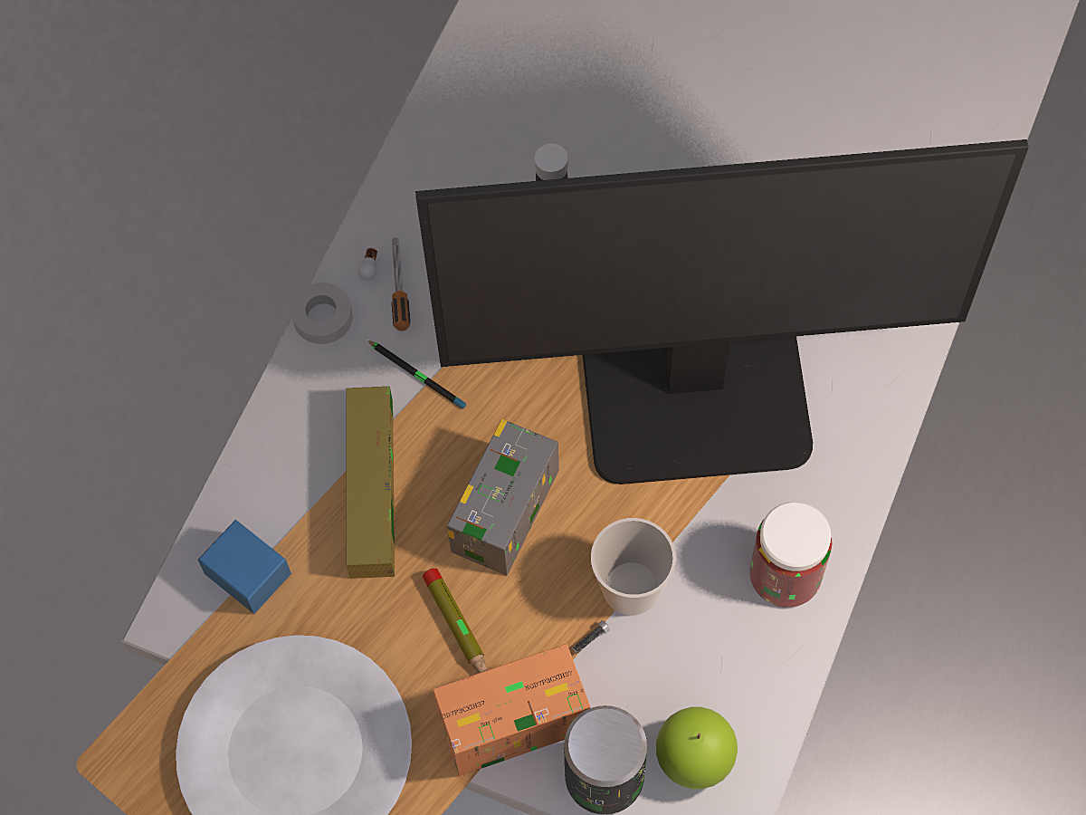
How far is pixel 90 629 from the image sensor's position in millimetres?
2689

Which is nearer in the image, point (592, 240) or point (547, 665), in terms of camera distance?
point (592, 240)

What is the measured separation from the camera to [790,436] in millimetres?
2041

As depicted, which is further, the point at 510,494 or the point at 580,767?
the point at 510,494

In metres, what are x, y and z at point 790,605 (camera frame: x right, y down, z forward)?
(0.238, 0.190, 1.966)

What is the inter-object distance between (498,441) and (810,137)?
516 mm

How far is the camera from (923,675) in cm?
264.1

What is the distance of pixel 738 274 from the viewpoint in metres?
1.825

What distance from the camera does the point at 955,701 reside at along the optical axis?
2.625 m

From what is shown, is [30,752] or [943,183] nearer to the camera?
[943,183]

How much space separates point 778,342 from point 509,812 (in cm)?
80.8

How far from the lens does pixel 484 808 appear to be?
2578 mm

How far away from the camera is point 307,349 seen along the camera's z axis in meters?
2.106

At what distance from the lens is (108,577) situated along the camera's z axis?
271.9 cm

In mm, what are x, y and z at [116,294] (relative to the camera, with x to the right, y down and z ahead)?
(-606, -160, 2900)

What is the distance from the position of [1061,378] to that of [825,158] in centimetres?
125.6

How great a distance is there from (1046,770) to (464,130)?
43.78 inches

